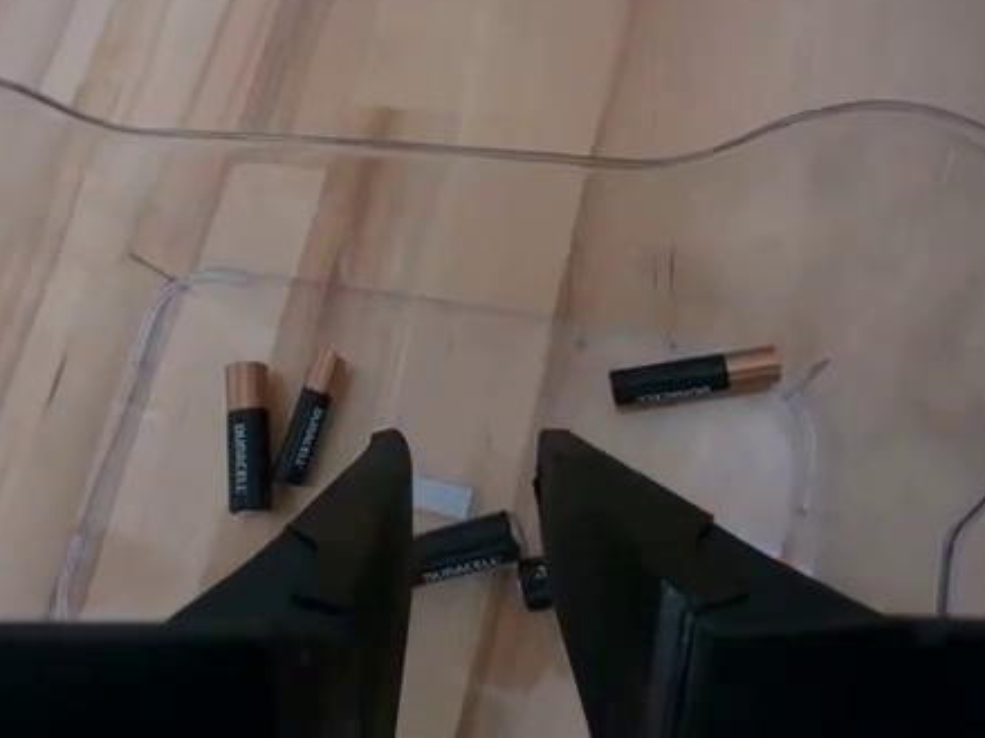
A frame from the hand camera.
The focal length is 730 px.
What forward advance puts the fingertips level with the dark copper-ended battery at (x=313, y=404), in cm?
11.6
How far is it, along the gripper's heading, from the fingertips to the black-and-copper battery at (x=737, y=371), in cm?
8.2
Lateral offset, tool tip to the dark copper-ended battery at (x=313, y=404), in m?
0.037 left
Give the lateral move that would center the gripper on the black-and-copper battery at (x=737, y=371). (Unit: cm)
8.0 right
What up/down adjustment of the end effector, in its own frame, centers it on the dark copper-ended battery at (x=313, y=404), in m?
0.044 down
